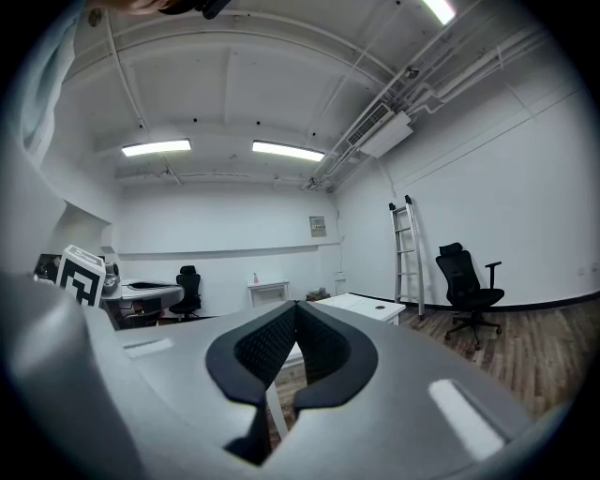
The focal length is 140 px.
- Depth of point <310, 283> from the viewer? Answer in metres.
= 2.892
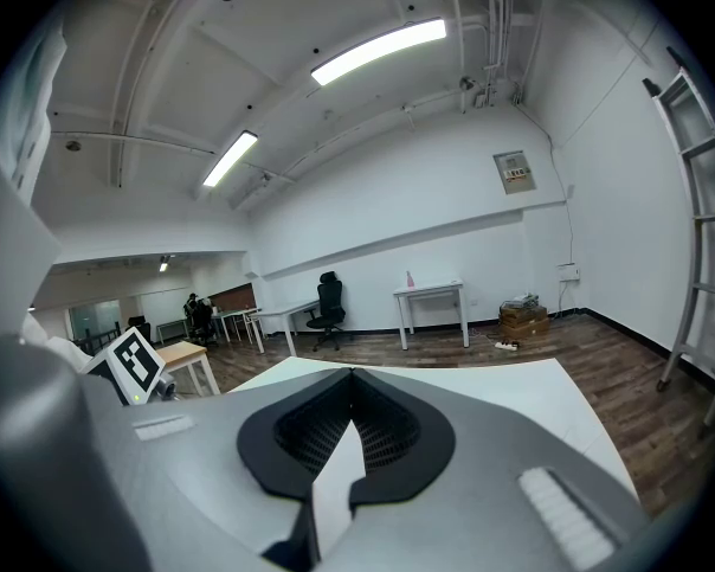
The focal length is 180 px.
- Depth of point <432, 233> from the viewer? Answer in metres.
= 1.948
